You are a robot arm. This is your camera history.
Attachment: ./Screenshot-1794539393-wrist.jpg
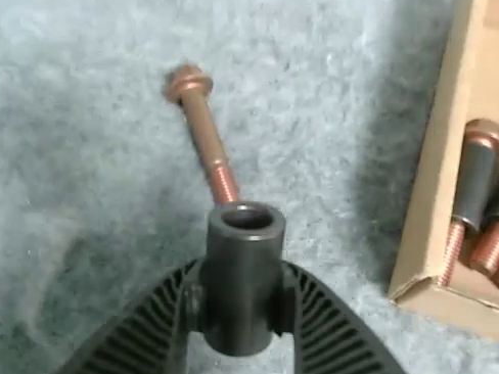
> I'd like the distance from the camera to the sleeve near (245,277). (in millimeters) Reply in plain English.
Around 108 millimetres.
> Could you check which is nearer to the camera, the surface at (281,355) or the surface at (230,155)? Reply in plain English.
That's the surface at (281,355).
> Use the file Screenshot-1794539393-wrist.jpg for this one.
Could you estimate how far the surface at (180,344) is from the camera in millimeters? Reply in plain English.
Roughly 99 millimetres from the viewpoint.
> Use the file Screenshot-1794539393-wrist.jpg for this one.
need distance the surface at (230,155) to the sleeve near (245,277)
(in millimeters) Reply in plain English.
Close to 91 millimetres.
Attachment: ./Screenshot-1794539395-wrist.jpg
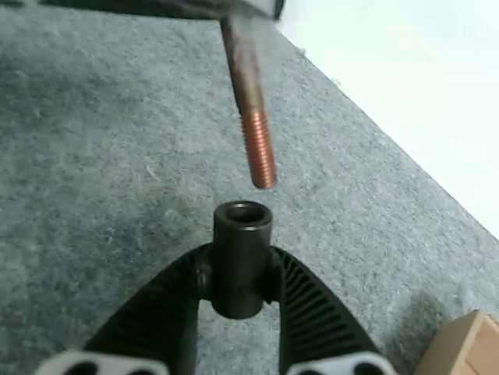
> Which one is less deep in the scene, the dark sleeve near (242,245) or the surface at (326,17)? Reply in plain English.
Closer: the dark sleeve near (242,245)
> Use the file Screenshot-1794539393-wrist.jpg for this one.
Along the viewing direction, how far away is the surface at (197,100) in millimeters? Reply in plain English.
Approximately 190 millimetres.
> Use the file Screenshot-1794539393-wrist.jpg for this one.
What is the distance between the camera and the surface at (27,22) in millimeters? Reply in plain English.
218 millimetres from the camera.
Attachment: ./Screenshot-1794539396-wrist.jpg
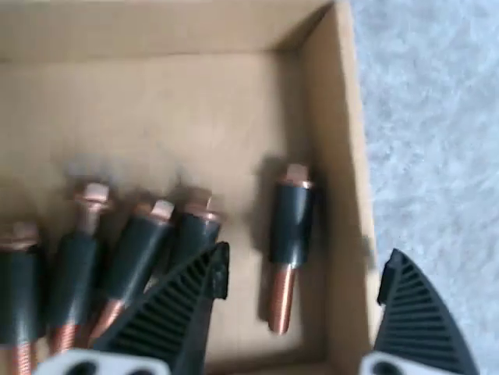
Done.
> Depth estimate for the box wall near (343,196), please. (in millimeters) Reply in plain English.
I'd say 150 millimetres.
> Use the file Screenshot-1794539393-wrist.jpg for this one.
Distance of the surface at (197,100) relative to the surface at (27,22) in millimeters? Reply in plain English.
About 96 millimetres apart.
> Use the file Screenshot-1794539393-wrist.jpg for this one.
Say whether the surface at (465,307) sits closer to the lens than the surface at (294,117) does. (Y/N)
Y
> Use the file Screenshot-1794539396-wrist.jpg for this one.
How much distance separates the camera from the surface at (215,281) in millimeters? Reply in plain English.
Around 113 millimetres.
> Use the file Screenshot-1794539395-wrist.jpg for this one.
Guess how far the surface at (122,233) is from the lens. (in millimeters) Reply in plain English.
Maybe 201 millimetres.
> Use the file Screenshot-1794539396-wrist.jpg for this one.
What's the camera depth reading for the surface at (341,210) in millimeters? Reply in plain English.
Approximately 153 millimetres.
